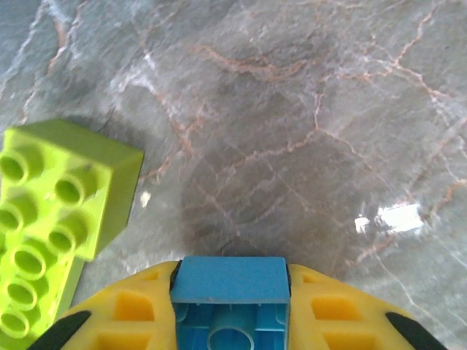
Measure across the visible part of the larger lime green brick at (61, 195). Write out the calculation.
Real span ≈ 3.8 cm
Opposite edges: (48, 248), (79, 126)
Span in pixels = √((79 - 48)² + (248 - 126)²) = 126 px
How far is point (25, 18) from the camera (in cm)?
8.5
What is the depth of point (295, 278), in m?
0.081
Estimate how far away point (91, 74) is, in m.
0.087
